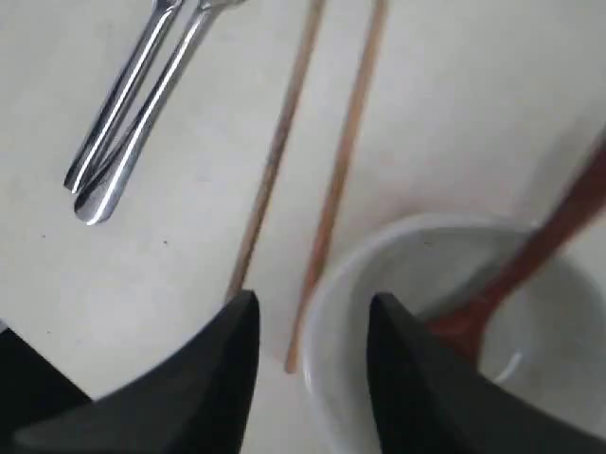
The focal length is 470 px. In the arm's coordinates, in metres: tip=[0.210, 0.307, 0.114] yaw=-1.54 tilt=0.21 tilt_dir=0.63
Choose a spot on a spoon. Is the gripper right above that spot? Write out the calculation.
Spoon: pixel (461, 326)
Going straight down, the gripper lands at: (328, 232)
Error right in the picture ~ 0.058 m
Error up in the picture ~ -0.028 m
Picture right, in the arm's axes = (cos(yaw), sin(yaw)) = (cos(-1.54), sin(-1.54)) = (0.031, -1.000)
Picture up, in the arm's axes = (-sin(yaw), cos(yaw)) = (1.000, 0.031)
Move = error right * picture right + error up * picture up = 0.058 * (0.031, -1.000) + (-0.028) * (1.000, 0.031) = (-0.026, -0.059) m
Goal = tip + move = (0.210, 0.307) + (-0.026, -0.059) = (0.184, 0.248) m
Distance to move = sqrt((-0.026)**2 + (-0.059)**2) = 0.064 m
Lined up (within 0.02 m)? 0.064 >= 0.02, so no
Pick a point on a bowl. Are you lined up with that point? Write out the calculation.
Bowl: pixel (543, 349)
Going straight down, the gripper lands at: (328, 232)
Error right in the picture ~ 0.102 m
Error up in the picture ~ -0.046 m
Picture right, in the arm's axes = (cos(yaw), sin(yaw)) = (cos(-1.54), sin(-1.54)) = (0.031, -1.000)
Picture up, in the arm's axes = (-sin(yaw), cos(yaw)) = (1.000, 0.031)
Move = error right * picture right + error up * picture up = 0.102 * (0.031, -1.000) + (-0.046) * (1.000, 0.031) = (-0.043, -0.103) m
Goal = tip + move = (0.210, 0.307) + (-0.043, -0.103) = (0.167, 0.204) m
Distance to move = sqrt((-0.043)**2 + (-0.103)**2) = 0.112 m
Lined up (within 0.02 m)? 0.112 >= 0.02, so no
